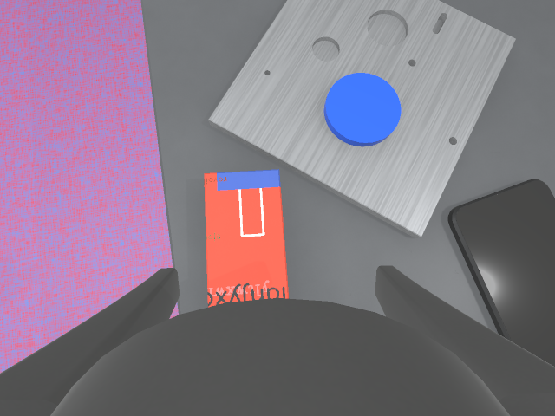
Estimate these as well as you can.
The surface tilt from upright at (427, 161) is 90 degrees.
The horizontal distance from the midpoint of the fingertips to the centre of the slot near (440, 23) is 0.220 m.
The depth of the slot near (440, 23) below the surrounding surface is 0.007 m.
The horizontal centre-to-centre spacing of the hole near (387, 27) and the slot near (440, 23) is 0.040 m.
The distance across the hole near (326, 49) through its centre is 0.020 m.
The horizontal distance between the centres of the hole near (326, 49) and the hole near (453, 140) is 0.109 m.
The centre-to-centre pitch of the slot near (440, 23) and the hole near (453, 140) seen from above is 0.092 m.
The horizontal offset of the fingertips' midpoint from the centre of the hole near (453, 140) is 0.153 m.
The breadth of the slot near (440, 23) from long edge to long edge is 0.005 m.
